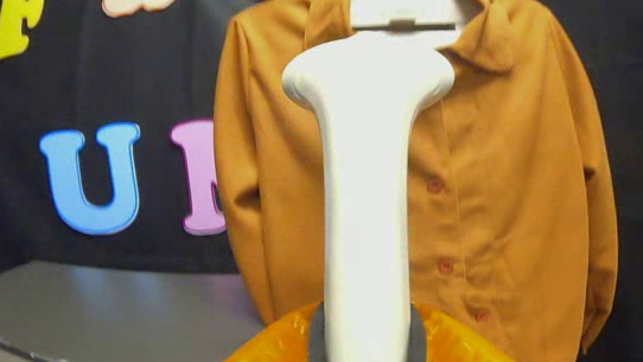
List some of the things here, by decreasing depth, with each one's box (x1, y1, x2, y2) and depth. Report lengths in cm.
1. pink letter: [170, 120, 225, 235], 86.6 cm
2. blue letter: [39, 122, 140, 235], 77.5 cm

